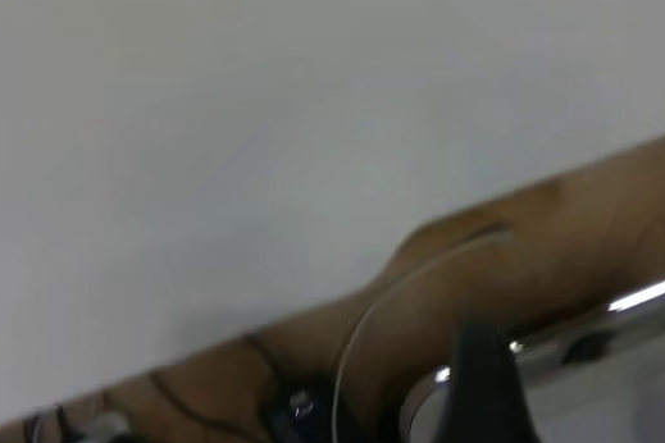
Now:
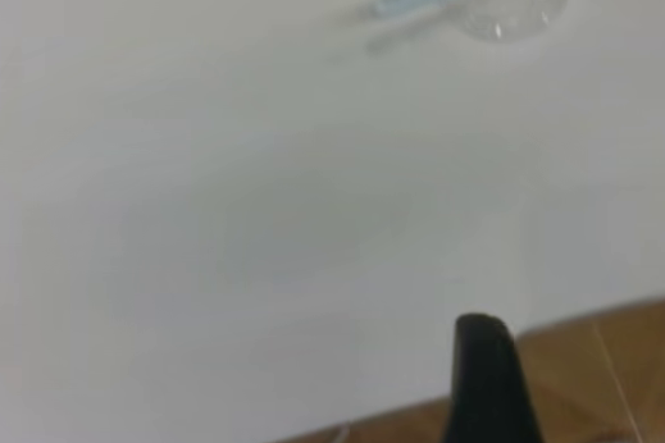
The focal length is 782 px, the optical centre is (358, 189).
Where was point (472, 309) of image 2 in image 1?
[366, 215]
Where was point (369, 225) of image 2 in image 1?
[262, 141]
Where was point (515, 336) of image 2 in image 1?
[407, 236]
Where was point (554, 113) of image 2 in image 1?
[438, 7]
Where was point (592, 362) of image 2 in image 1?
hidden
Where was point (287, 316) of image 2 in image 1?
[189, 239]
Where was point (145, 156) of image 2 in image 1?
[13, 83]
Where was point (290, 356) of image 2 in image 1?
[196, 277]
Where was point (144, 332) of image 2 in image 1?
[46, 268]
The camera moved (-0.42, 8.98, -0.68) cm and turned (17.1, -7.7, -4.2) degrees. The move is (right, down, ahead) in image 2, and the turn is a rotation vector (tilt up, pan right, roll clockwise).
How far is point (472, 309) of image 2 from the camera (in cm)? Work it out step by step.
In image 1: (366, 215)
Lens distortion: small
Corrected for the turn = (366, 215) rotated by (-17.1, 7.7, 4.2) degrees = (465, 465)
Shift in y = 465 - 309 = 156 px
Pixels from centre = 465 - 189 = 276 px
Depth = (focal length * move down - pixels from centre * move ahead) / shift = (782 * 8.98 - 276 * (-0.68)) / 156 = (7022.36 - (-187.68)) / 156 = 7210.04 / 156 = 46.2 cm
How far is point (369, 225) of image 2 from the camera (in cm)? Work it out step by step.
In image 1: (262, 141)
Lens distortion: small
Corrected for the turn = (262, 141) rotated by (-17.1, 7.7, 4.2) degrees = (362, 374)
Shift in y = 374 - 225 = 149 px
Pixels from centre = 374 - 189 = 185 px
Depth = (focal length * move down - pixels from centre * move ahead) / shift = (782 * 8.98 - 185 * (-0.68)) / 149 = (7022.36 - (-125.8)) / 149 = 7148.16 / 149 = 48.0 cm
